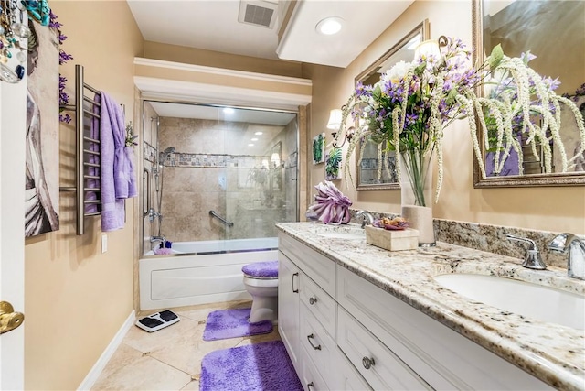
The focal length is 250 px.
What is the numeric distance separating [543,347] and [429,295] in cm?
20

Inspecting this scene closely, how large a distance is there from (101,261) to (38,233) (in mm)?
764

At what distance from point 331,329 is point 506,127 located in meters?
0.96

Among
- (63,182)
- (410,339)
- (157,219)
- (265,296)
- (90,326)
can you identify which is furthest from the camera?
(157,219)

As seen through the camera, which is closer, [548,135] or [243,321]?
[548,135]

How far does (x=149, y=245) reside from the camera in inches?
109

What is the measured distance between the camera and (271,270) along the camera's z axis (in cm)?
214

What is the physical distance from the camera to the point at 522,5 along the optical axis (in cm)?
88

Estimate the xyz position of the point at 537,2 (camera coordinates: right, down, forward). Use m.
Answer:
(0.83, -0.66, 0.84)

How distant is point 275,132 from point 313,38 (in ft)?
6.01

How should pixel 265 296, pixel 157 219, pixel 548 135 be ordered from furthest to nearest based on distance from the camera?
pixel 157 219
pixel 265 296
pixel 548 135

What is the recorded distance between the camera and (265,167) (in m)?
3.52

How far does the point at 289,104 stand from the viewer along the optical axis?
9.56 ft

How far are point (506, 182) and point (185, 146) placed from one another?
352 cm

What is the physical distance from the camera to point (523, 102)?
760 mm

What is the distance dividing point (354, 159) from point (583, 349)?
5.44 ft

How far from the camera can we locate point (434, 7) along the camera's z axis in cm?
125

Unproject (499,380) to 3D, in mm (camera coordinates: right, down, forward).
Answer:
(332, 296, 398)

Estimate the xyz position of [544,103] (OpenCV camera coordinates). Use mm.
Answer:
(763, -280, 751)

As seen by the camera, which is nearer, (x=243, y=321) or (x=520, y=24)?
(x=520, y=24)

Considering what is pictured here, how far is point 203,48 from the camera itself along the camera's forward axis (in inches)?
113

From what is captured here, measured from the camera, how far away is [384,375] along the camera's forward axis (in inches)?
26.6

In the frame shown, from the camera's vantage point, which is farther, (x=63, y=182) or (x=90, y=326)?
(x=90, y=326)
